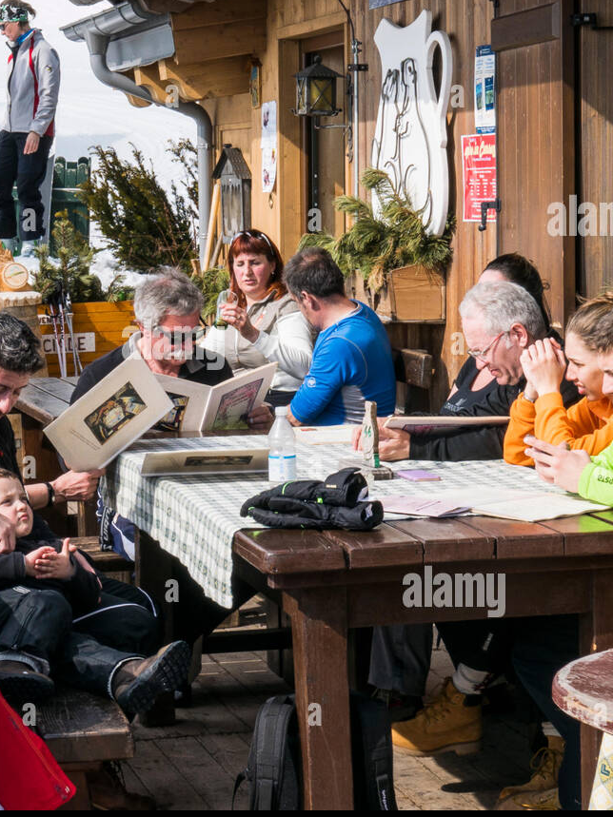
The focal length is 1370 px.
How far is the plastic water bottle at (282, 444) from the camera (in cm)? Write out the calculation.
Opposite edges: (282, 406), (282, 482)
True span ≈ 21.1 cm
Apparent span = 482 − 406 = 76 px
Distance from the camera = focal length × true span / apparent span = 1370 × 21.1 / 76 = 380.4 cm
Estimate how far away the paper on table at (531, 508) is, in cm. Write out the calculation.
Opposite edges: (471, 508), (606, 508)
True span ≈ 32.4 cm
Apparent span = 606 − 471 = 135 px
Distance from the camera = focal length × true span / apparent span = 1370 × 32.4 / 135 = 328.8 cm
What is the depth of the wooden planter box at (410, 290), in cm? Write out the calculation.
Opposite edges: (374, 307), (445, 307)
True span ≈ 36.9 cm
Apparent span = 445 − 374 = 71 px
Distance from the camera = focal length × true span / apparent span = 1370 × 36.9 / 71 = 712.0 cm
